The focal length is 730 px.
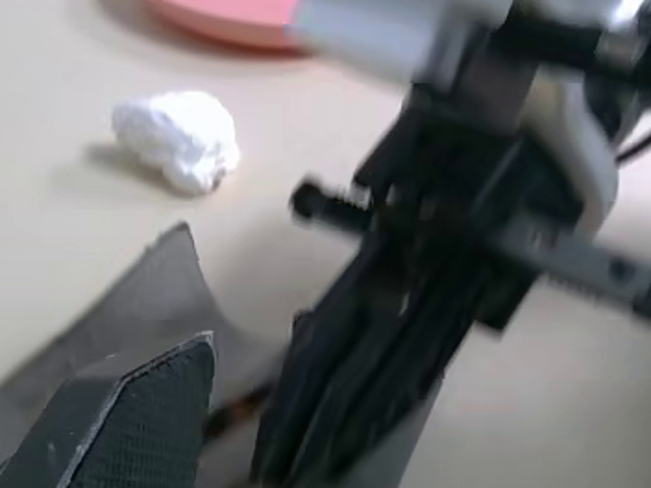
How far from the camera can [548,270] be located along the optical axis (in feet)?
0.548

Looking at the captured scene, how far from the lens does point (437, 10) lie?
0.458ft

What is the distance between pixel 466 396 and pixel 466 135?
117 millimetres

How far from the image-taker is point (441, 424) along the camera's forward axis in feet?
0.821

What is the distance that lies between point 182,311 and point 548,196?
0.471 feet

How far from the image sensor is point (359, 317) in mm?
183

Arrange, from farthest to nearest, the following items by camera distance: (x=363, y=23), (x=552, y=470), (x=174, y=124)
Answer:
(x=174, y=124) > (x=552, y=470) > (x=363, y=23)

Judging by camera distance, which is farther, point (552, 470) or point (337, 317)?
point (552, 470)

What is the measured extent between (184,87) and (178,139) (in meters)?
0.095

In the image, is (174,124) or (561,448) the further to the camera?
(174,124)

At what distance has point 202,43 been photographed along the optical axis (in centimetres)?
47.5

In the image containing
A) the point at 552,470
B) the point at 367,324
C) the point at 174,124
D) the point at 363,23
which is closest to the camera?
the point at 363,23

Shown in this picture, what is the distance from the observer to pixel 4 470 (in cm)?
6.7

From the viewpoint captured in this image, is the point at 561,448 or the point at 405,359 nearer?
the point at 405,359

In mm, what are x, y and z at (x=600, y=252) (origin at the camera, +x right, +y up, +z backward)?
(63, -2, -162)

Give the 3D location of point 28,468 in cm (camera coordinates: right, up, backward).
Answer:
(-2.6, -2.0, -6.6)

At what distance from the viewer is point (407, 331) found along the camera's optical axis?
0.587 ft

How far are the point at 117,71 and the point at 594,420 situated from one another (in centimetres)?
32.5

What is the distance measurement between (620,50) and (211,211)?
0.222 meters

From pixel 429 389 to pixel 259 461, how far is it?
48 millimetres

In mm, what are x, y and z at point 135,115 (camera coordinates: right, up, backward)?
(-85, 58, -346)

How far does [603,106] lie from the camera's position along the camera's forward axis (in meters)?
0.193

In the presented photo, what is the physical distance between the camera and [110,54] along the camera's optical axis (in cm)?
45.2
